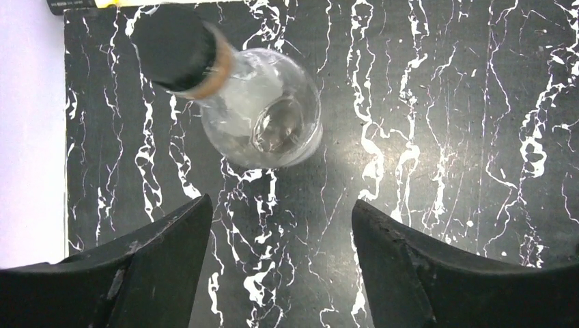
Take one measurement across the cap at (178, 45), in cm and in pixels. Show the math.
True span: about 2.6 cm
Endpoints: (140, 59), (213, 34)
Apparent span = sqrt((213 - 140)^2 + (59 - 34)^2) = 77 px
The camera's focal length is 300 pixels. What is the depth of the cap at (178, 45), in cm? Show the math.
Distance from the camera = focal length * true span / apparent span = 300 * 2.6 / 77 = 10.1 cm
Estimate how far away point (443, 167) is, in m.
0.328
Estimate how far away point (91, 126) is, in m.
0.381
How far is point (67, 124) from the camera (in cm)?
38.5
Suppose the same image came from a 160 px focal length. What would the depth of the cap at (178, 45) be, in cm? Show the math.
Distance from the camera = focal length * true span / apparent span = 160 * 2.6 / 77 = 5.4 cm
